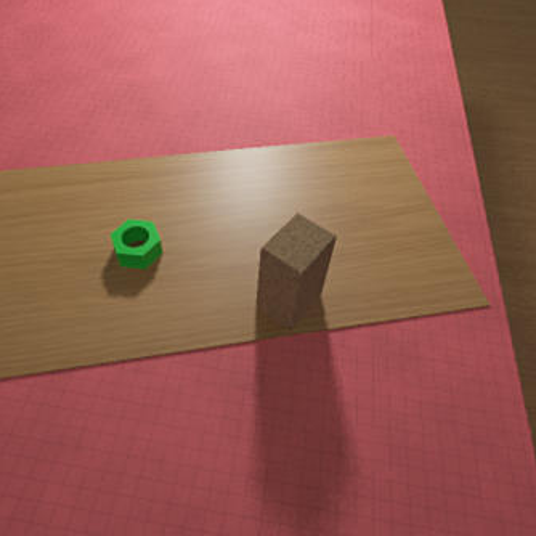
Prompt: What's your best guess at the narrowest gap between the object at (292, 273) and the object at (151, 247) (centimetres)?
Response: 10

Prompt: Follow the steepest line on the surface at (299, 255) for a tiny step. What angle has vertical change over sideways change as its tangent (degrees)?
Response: 0

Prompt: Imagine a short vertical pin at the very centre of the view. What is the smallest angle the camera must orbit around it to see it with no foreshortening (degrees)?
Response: 54

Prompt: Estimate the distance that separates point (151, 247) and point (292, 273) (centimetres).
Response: 14

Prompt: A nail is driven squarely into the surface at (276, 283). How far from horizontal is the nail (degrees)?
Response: 0

